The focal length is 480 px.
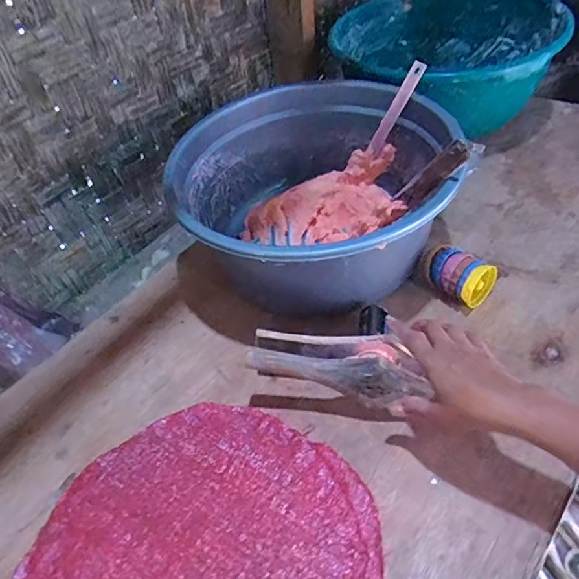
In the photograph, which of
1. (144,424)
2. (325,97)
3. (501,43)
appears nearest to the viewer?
(144,424)

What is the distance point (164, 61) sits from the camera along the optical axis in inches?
32.94

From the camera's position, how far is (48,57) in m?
0.685

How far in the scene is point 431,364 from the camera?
0.481m

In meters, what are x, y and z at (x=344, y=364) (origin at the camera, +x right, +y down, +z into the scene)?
(0.062, 0.085, 0.545)

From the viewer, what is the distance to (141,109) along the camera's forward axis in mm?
842

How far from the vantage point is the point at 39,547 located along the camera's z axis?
506 mm

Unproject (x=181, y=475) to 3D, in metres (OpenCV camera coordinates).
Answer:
(-0.124, 0.213, 0.551)

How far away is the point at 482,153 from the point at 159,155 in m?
0.586

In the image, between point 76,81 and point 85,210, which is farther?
point 85,210

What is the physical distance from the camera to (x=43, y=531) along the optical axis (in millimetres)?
520

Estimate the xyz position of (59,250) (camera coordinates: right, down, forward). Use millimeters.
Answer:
(-393, -66, 823)

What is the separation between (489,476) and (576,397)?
13.7 cm

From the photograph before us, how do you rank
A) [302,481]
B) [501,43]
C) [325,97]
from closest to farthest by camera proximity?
[302,481] < [325,97] < [501,43]

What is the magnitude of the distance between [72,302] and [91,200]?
18.8 cm

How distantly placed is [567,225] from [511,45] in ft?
1.571

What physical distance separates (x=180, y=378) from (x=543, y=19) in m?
0.917

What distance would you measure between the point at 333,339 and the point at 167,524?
0.273 metres

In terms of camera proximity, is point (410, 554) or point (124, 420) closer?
point (410, 554)

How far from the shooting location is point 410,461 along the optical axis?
1.757 feet

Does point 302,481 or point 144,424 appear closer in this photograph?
point 302,481

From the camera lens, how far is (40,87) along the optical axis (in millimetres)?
694

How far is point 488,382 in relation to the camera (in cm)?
44.6
